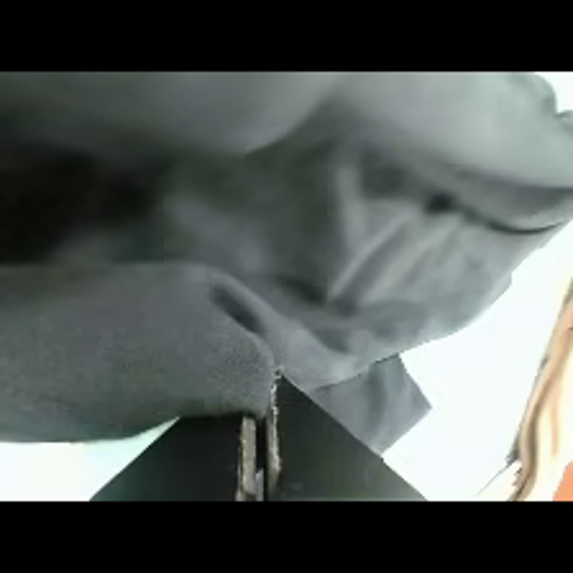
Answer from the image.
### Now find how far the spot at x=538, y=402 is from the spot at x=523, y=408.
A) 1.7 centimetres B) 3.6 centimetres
B

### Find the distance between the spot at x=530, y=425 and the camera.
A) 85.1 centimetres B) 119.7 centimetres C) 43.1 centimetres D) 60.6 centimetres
D

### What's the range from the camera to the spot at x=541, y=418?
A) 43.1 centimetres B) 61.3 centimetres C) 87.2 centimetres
B

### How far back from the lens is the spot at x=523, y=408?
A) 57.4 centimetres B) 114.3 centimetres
A

